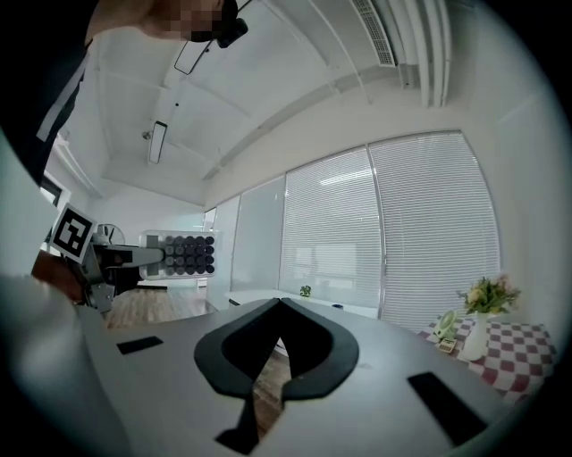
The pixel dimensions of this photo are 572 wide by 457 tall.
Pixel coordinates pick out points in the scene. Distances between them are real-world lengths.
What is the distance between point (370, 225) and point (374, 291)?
535 millimetres

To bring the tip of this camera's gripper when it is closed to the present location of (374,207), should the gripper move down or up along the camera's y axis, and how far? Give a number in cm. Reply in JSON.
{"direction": "up", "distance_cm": 24.6}

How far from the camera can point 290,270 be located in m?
1.413

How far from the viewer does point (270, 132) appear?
2088mm

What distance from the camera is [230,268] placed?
209.7 centimetres

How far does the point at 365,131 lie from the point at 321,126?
592mm

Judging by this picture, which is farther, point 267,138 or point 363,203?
point 267,138

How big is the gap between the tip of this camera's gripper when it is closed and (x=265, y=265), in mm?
1588

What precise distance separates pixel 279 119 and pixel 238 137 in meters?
0.844

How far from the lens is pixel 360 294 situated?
961 millimetres

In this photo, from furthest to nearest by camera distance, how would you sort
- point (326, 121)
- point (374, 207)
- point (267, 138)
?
point (267, 138), point (326, 121), point (374, 207)

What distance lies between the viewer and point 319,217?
4.300 ft

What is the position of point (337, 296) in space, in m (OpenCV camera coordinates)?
(0.448, 0.582, 1.071)

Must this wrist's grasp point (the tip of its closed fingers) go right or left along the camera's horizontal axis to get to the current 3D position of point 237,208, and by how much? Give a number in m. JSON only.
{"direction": "left", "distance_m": 0.844}

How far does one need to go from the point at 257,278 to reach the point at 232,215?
4.062 feet

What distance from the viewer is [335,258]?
3.762 feet

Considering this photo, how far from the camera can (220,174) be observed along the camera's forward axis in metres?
3.031

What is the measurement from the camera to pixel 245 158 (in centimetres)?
241.1

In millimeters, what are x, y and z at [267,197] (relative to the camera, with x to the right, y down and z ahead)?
(-254, -453, 1825)

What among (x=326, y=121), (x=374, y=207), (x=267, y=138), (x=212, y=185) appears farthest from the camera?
(x=212, y=185)

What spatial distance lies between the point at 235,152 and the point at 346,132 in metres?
2.256

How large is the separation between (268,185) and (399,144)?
162.6 centimetres

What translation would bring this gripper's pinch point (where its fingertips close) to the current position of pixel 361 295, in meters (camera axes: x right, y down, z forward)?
(0.620, 0.481, 0.847)

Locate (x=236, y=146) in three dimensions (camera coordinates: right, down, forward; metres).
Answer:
(-1.016, -1.716, 2.416)

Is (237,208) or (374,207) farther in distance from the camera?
(237,208)

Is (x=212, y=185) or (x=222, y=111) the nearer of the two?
(x=222, y=111)

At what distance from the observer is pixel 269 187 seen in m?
1.840
